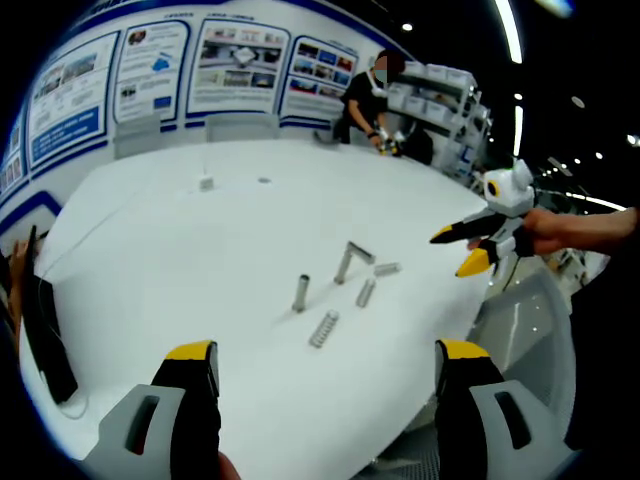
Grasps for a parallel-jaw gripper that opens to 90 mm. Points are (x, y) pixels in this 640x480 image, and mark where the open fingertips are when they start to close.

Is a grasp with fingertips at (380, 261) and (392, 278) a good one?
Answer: Yes

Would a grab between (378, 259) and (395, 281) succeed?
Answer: Yes

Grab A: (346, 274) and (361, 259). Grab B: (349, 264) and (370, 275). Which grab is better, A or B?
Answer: A

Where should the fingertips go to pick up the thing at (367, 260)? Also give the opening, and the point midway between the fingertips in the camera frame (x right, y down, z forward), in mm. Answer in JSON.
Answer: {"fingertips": [[325, 255], [383, 276]], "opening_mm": 86, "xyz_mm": [44, 30, 293]}

